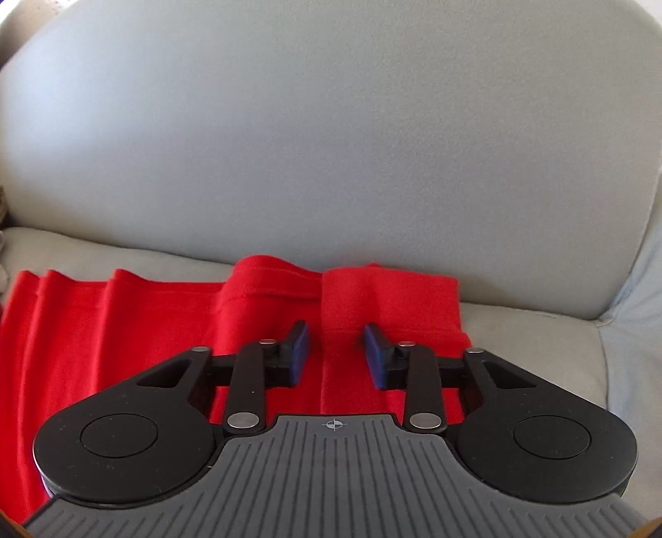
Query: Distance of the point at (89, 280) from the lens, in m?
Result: 0.182 m
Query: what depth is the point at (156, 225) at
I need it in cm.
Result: 21.1 cm
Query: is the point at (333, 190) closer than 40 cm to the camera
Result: yes
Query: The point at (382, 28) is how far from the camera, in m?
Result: 0.124 m
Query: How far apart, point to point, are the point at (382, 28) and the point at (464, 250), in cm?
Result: 13.5 cm
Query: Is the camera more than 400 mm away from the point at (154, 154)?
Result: no
